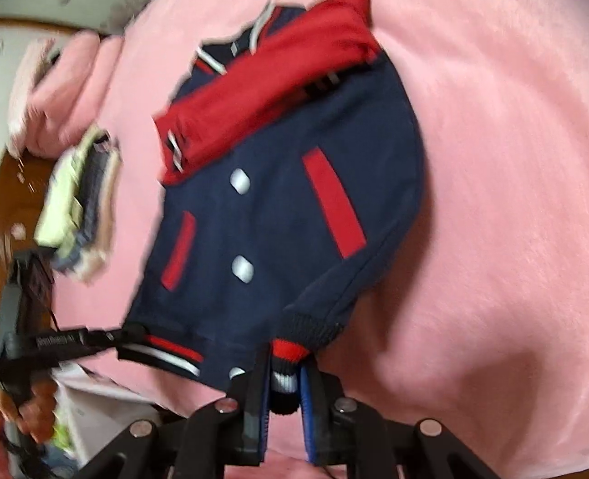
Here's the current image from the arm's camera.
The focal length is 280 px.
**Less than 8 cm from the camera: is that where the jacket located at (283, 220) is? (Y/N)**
N.

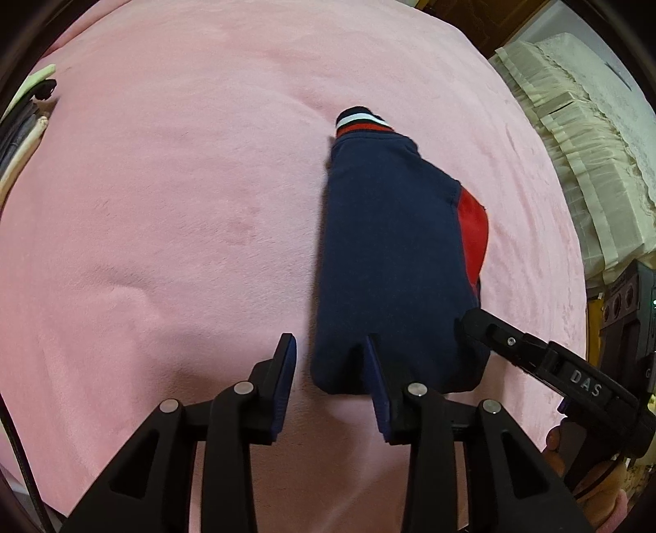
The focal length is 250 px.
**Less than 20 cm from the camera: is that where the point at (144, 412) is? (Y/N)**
Y.

